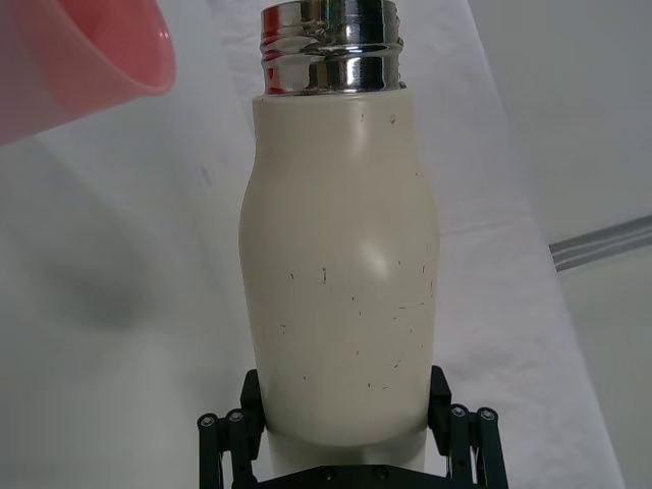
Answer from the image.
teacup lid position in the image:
Can't see any teacup lid.
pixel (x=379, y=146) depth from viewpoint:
10.6 cm.
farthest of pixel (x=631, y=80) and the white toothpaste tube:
White toothpaste tube not visible.
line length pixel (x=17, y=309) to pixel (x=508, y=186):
51.6 cm.
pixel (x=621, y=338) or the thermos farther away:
Pixel (x=621, y=338).
